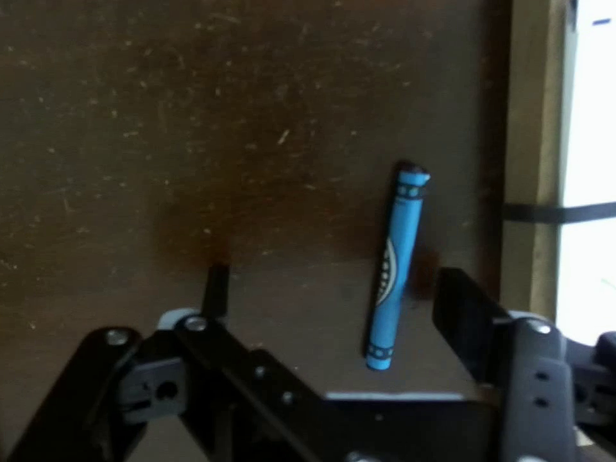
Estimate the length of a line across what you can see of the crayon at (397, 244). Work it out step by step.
Real span ≈ 7.7 cm
Edges: (372, 369), (414, 165)
Span in the image = √((414 - 372)² + (369 - 165)²) = 208 px
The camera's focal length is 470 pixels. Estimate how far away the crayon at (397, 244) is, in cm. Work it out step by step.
Distance from the camera = focal length × real span / span in the image = 470 × 7.7 / 208 = 17.4 cm
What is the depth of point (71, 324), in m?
0.166
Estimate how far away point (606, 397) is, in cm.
11.3
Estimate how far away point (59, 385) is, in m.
0.096
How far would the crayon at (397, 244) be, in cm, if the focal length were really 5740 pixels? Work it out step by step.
Distance from the camera = focal length × real span / span in the image = 5740 × 7.7 / 208 = 212.5 cm
